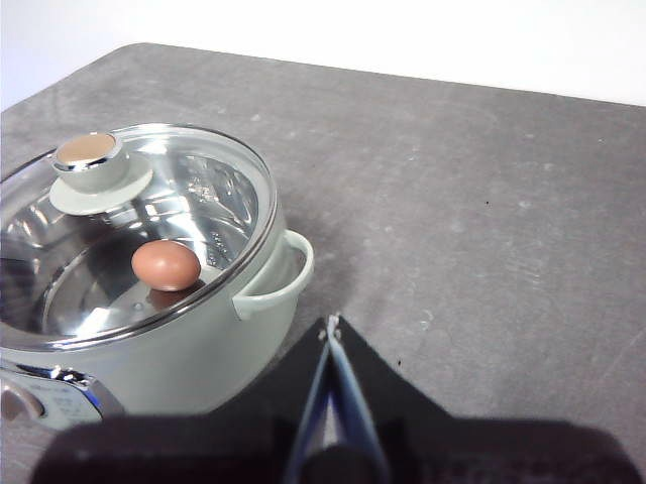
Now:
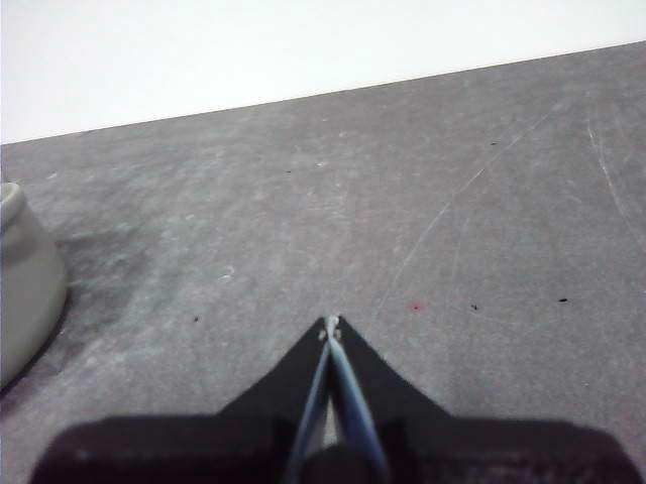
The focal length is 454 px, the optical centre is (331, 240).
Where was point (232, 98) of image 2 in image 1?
[432, 68]
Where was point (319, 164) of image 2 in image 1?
[521, 205]
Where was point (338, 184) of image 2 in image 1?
[540, 242]
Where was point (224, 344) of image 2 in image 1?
hidden
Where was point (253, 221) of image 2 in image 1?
[451, 260]
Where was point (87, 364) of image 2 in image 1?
hidden
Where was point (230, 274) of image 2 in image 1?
[429, 321]
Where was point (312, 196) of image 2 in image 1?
[511, 248]
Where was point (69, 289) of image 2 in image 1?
hidden
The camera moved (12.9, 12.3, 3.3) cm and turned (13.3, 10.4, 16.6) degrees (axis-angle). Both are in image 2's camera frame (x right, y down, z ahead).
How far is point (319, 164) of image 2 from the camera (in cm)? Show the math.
Match in image 1: (521, 205)
Lens distortion: small
With the camera's turn undone = (521, 205) rotated by (-13.3, -10.4, -16.6) degrees = (429, 270)
Shift in x = 429 - 319 = 110 px
Pixels from centre = 429 - 331 = 98 px
Depth = (focal length * move right - pixels from centre * move ahead) / shift = (454 * 12.9 - 98 * 3.3) / 110 = (5856.6 - 323.4) / 110 = 5533.2 / 110 = 50.3 cm
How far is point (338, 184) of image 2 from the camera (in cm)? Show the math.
Match in image 1: (540, 242)
Lens distortion: small
With the camera's turn undone = (540, 242) rotated by (-13.3, -10.4, -16.6) degrees = (457, 298)
Shift in x = 457 - 338 = 119 px
Pixels from centre = 457 - 331 = 126 px
Depth = (focal length * move right - pixels from centre * move ahead) / shift = (454 * 12.9 - 126 * 3.3) / 119 = (5856.6 - 415.8) / 119 = 5440.8 / 119 = 45.7 cm
